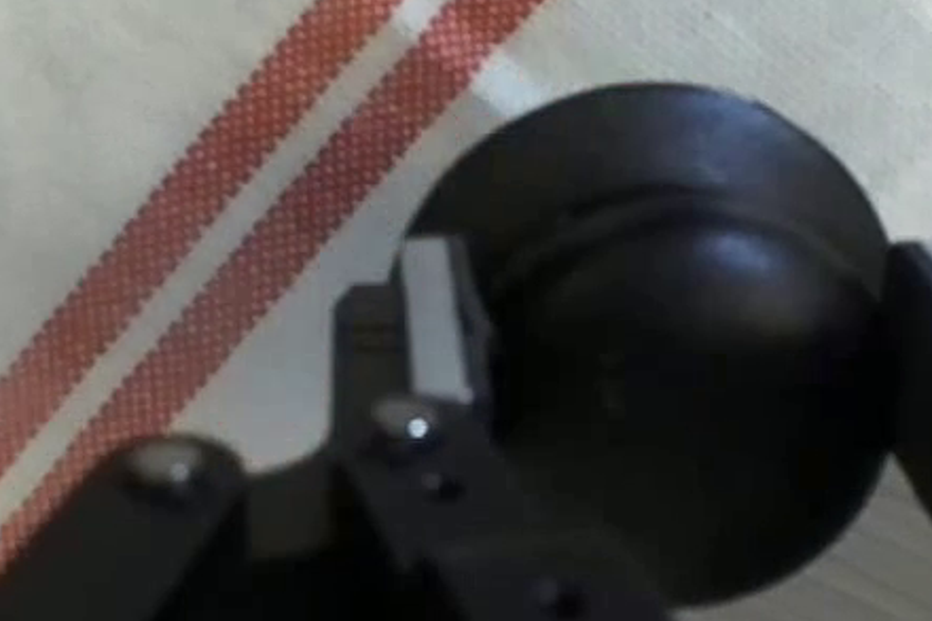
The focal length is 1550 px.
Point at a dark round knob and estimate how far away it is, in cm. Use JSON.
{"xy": [666, 223], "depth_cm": 16.2}
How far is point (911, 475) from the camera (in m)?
0.163
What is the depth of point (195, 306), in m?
0.226
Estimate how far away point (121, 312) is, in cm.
22.6
